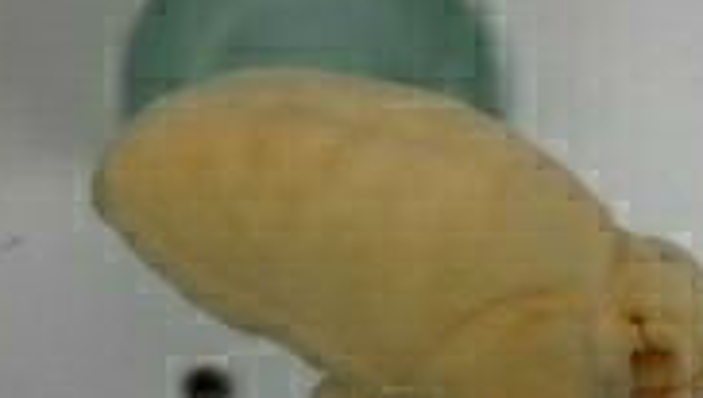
**Is the banana at (422, 284) farther from the camera than pixel (94, 52), or is it the other way around?
A: pixel (94, 52)
B: the banana at (422, 284)**
A: pixel (94, 52)

**Estimate the camera's range to pixel (422, 222).
A: 17 cm
B: 32 cm**
A: 17 cm

**which is deeper pixel (473, 299) or pixel (102, 245)
A: pixel (473, 299)
B: pixel (102, 245)**
B: pixel (102, 245)

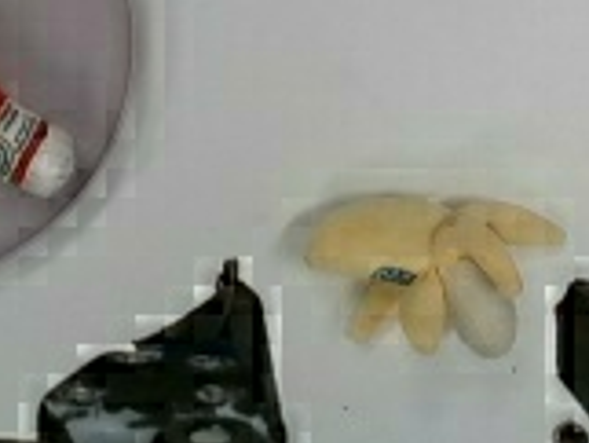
**Estimate the camera's range to the banana at (429, 258).
A: 95 cm
B: 59 cm
C: 36 cm**
B: 59 cm

